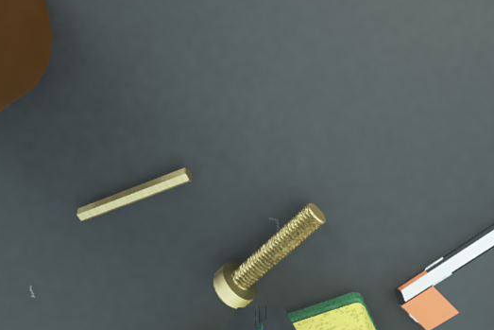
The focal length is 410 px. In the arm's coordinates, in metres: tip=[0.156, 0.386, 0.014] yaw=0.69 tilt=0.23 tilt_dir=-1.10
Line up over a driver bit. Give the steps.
Driver bit: pixel (134, 194)
Where the gripper would land: (270, 218)
Gap right in the image ≈ -0.054 m
Gap up in the image ≈ 0.011 m
Image right, in the arm's axes = (cos(yaw), sin(yaw)) = (cos(0.69), sin(0.69)) = (0.771, 0.637)
Image up, in the arm's axes = (-sin(yaw), cos(yaw)) = (-0.637, 0.771)
Move = gap right · image right + gap up · image up = -0.054 · (0.771, 0.637) + 0.011 · (-0.637, 0.771) = (-0.049, -0.026) m
Target = tip + move = (0.156, 0.386) + (-0.049, -0.026) = (0.107, 0.360) m
Distance to move = √((-0.049)² + (-0.026)²) = 0.055 m
Lined up already (within 0.02 m)? 0.055 ≥ 0.02, so no
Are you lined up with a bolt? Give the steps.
Bolt: pixel (264, 259)
Where the gripper would land: (270, 218)
Gap right in the image ≈ -0.001 m
Gap up in the image ≈ -0.011 m
Image right, in the arm's axes = (cos(yaw), sin(yaw)) = (cos(0.69), sin(0.69)) = (0.771, 0.637)
Image up, in the arm's axes = (-sin(yaw), cos(yaw)) = (-0.637, 0.771)
Move = gap right · image right + gap up · image up = -0.001 · (0.771, 0.637) + (-0.011) · (-0.637, 0.771) = (0.006, -0.009) m
Target = tip + move = (0.156, 0.386) + (0.006, -0.009) = (0.162, 0.377) m
Distance to move = √(0.006² + (-0.009)²) = 0.011 m
Lined up (within 0.02 m)? 0.011 < 0.02, so yes
